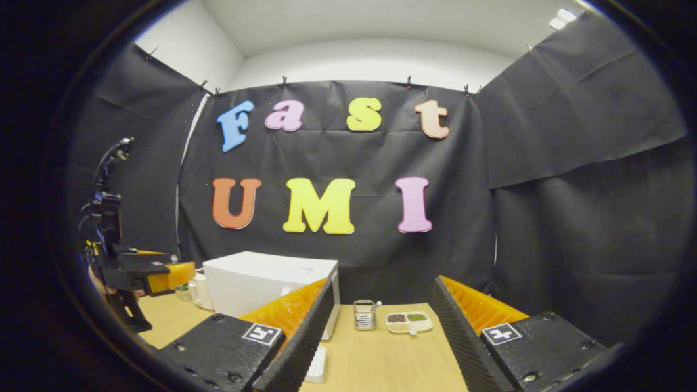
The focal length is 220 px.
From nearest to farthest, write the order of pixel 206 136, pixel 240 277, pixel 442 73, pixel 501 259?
pixel 240 277 < pixel 501 259 < pixel 206 136 < pixel 442 73

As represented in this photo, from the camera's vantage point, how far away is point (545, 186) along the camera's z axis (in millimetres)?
574

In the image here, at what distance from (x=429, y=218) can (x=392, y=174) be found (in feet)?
1.035

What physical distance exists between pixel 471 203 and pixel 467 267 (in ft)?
1.244

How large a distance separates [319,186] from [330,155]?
0.639 ft

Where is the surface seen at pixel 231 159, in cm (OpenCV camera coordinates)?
(-67.6, -22.9, 105.3)

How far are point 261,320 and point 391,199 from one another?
3.153ft

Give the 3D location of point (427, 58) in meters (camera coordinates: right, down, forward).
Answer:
(0.644, -1.406, 1.387)

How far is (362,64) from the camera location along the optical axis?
4.532ft

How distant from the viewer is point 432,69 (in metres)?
1.319

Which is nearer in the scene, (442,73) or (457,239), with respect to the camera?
(457,239)

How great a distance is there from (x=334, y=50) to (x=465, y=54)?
1302mm

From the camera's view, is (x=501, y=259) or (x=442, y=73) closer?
(x=501, y=259)

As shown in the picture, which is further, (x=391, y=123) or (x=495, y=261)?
(x=391, y=123)

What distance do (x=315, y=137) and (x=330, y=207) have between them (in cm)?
44.9

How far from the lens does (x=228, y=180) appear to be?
1.032 meters

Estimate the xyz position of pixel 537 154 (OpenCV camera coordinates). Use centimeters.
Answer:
(80.4, -21.1, 61.7)

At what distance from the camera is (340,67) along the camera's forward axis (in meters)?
1.371

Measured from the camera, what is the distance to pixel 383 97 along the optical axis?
45.16 inches

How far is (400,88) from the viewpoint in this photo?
1153 mm

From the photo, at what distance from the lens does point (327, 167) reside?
3.534 ft

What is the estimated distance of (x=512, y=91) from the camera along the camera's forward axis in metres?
0.717

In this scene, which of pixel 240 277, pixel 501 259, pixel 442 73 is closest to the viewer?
pixel 240 277
